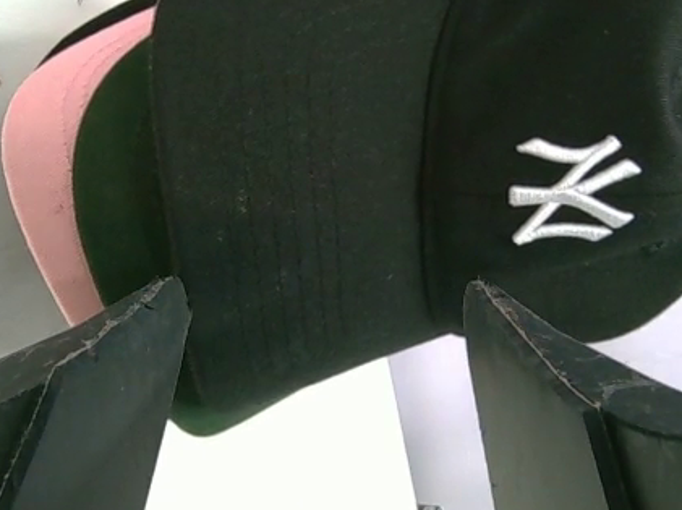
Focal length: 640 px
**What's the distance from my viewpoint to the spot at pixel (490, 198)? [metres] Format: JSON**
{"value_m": 0.178}

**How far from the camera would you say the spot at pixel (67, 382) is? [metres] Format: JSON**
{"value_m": 0.091}

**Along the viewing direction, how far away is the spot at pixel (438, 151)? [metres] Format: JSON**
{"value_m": 0.179}

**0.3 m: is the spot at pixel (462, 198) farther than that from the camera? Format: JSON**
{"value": false}

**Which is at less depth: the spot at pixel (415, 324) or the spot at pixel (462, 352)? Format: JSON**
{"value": "spot at pixel (415, 324)"}

